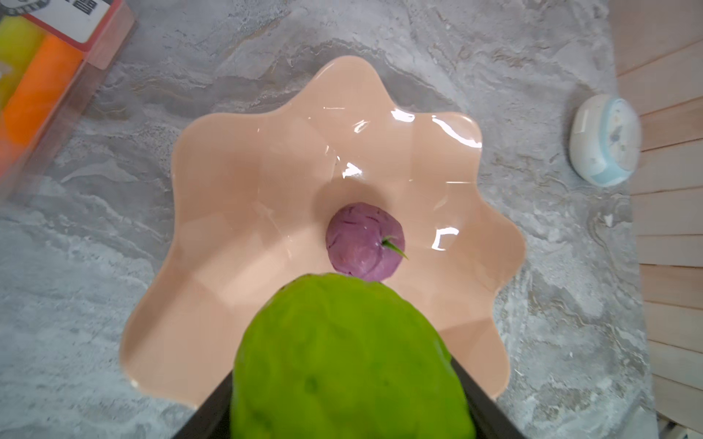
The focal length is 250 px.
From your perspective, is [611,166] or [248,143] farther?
[611,166]

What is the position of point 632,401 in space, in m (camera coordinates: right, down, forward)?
(0.444, 0.251, 0.377)

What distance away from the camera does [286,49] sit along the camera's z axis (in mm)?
199

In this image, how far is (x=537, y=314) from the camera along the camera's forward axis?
30.2 cm

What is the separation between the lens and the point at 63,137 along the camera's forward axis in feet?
0.492

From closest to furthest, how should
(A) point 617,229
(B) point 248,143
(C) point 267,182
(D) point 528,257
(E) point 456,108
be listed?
(B) point 248,143
(C) point 267,182
(E) point 456,108
(D) point 528,257
(A) point 617,229

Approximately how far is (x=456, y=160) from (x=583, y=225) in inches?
11.42

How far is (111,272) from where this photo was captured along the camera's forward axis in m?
0.158

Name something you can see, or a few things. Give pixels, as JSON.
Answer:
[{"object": "lime ball", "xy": [350, 361]}]

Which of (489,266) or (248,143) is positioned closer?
(248,143)

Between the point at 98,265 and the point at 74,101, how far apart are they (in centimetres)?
9.6

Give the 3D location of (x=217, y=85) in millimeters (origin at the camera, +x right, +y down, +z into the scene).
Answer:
(-93, -96, 180)

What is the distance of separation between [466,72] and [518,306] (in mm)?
255

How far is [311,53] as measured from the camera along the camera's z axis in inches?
8.09

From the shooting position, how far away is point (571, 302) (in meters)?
0.326

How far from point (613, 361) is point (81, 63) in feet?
2.149

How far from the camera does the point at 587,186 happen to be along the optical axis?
343 millimetres

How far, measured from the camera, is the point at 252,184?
0.154 meters
